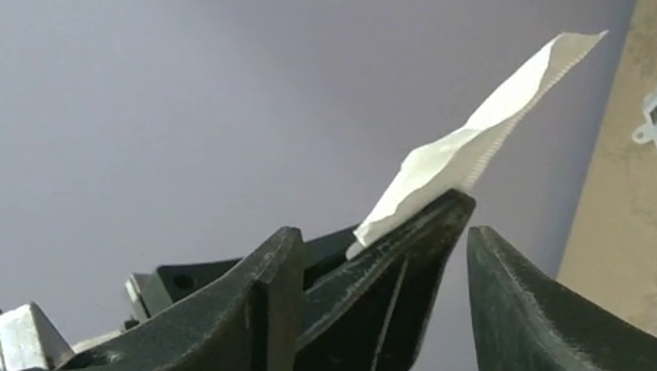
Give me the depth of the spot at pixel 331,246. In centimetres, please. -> 23.9 centimetres
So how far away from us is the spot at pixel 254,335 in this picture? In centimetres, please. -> 9.5 centimetres
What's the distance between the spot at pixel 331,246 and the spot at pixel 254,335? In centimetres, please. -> 14.4 centimetres
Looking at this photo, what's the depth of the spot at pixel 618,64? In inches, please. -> 28.9 inches
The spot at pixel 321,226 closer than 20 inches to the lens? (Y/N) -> N
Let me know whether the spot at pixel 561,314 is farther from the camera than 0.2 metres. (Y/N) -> N
